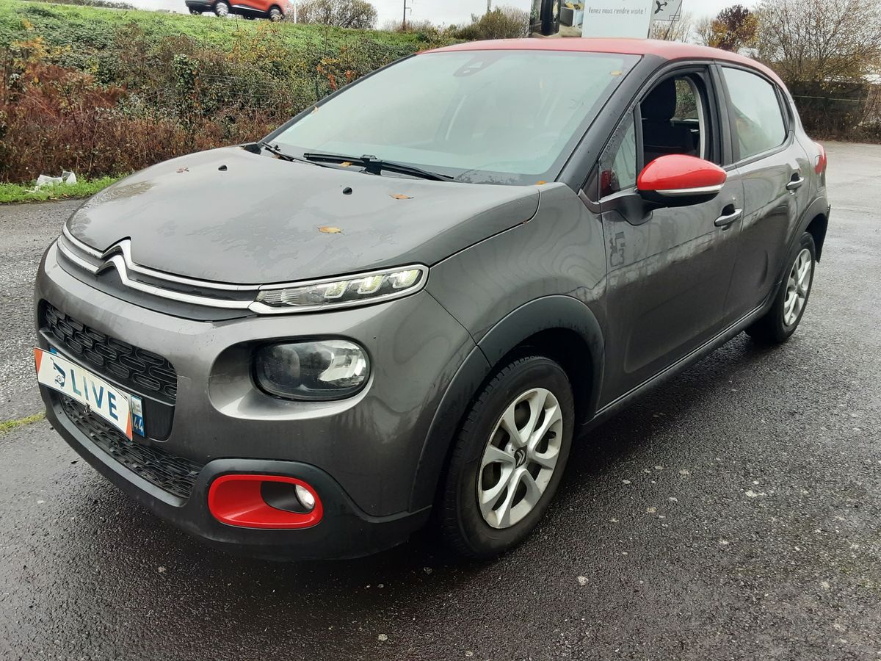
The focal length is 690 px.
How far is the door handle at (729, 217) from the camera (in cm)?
260.7
